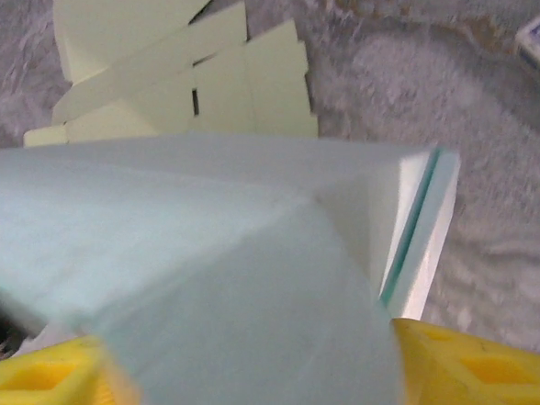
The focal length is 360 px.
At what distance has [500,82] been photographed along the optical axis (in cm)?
16.9

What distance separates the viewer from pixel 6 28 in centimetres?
43.8

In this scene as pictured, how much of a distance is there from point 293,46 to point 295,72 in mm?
18

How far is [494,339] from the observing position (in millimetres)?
158

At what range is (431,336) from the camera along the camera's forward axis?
0.081 metres

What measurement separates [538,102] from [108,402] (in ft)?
0.644

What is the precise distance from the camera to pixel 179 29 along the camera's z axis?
0.281 metres

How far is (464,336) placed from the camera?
80 millimetres

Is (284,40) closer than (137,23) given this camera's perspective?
Yes

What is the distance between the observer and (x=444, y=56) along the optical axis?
7.19 inches

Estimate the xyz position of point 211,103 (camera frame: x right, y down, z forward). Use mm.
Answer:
(-42, -71, 255)

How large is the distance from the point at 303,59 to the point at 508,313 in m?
0.173

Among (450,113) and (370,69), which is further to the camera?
(370,69)

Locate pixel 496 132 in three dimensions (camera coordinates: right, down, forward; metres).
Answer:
(0.105, -0.032, 0.167)

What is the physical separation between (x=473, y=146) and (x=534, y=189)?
31 millimetres

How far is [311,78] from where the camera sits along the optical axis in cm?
21.8

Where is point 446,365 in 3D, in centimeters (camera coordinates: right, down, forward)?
(3.3, 3.1, 6.7)

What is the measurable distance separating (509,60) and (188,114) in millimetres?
196

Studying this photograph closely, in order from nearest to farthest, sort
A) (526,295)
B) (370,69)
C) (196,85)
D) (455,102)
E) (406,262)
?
(406,262) < (526,295) < (455,102) < (370,69) < (196,85)

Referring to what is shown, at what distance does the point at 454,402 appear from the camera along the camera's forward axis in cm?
6.4

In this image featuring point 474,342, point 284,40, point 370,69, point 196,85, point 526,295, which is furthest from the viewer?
point 196,85

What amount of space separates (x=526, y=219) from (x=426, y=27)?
0.109 m

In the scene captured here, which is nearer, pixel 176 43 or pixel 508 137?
pixel 508 137
